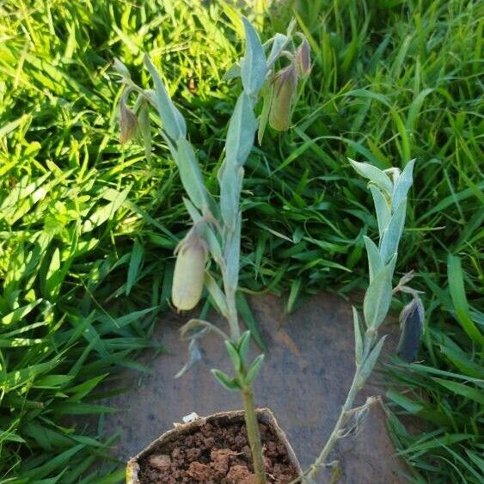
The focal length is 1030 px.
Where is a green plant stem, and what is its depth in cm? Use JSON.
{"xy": [344, 410], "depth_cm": 49.6}
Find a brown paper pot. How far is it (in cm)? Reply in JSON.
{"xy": [195, 427], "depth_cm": 56.4}
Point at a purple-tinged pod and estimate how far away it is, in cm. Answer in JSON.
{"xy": [411, 330], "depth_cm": 50.7}
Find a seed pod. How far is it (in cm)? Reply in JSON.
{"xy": [189, 272], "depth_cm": 41.6}
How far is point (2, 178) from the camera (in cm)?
77.3
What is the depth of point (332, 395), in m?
0.723
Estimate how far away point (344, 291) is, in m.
0.758
